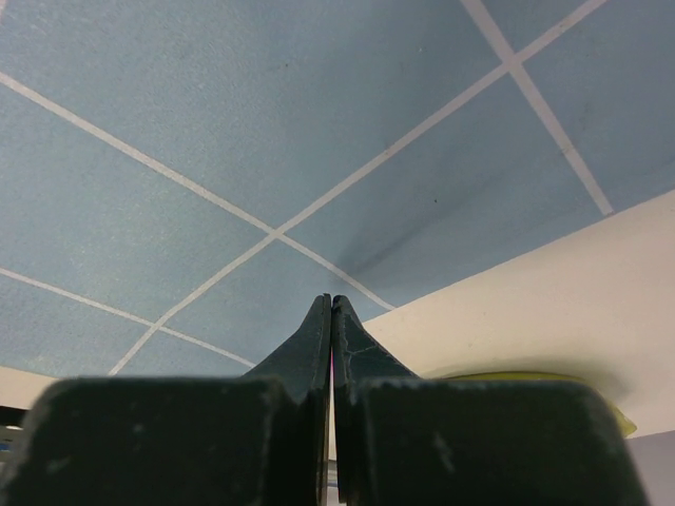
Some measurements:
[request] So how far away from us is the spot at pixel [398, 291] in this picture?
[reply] 16.7 centimeters
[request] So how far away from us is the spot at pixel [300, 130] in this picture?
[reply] 10.4 centimeters
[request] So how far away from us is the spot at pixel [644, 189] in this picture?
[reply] 12.5 centimeters
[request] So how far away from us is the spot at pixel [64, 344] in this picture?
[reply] 19.2 centimeters
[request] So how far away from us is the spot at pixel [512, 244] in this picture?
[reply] 14.4 centimeters
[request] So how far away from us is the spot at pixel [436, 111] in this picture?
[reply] 10.1 centimeters
